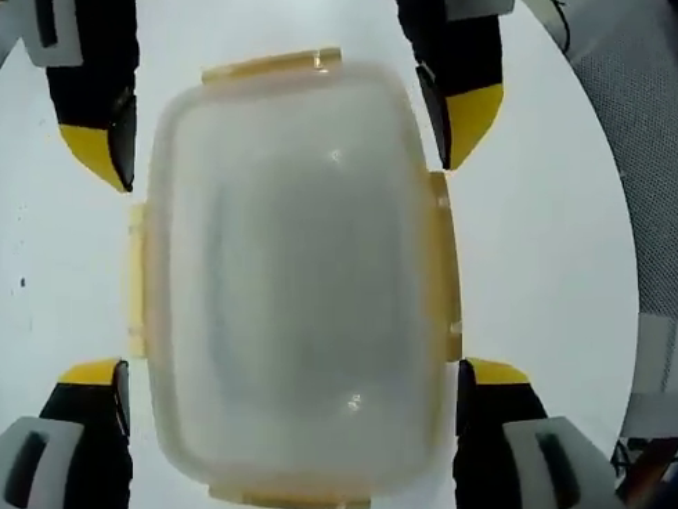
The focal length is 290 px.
The actual distance between point <89, 306> and point <278, 111> is close to 21.2 cm.
The depth at point <140, 385> is 15.9 cm.
Checking point <86, 322> against point <188, 10>, the farther from the camera turns out to be point <188, 10>.
Measured from the camera, point <89, 306> is 16.8 cm away.
Judging by eye, point <68, 295> is 17.0 cm from the camera.
In this image, the depth of point <278, 111> is roughly 17.7 cm.
As the crow flies, point <188, 10> to point <140, 385> is 36.2 cm.
